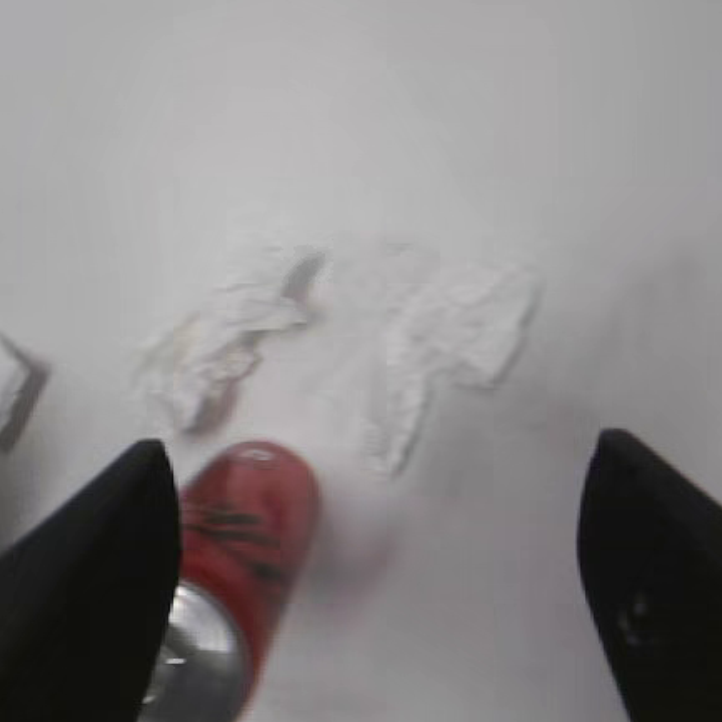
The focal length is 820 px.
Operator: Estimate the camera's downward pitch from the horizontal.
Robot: Around 83°.
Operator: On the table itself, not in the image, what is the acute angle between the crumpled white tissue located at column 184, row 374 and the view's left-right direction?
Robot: Around 44°.
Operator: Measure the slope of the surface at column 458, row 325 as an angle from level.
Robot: Around 53°.
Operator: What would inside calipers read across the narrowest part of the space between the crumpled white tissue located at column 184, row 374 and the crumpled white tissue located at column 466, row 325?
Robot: Around 3.2 cm.
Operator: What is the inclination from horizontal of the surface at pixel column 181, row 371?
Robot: Around 30°.
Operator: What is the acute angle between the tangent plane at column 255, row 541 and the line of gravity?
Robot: Around 0°.
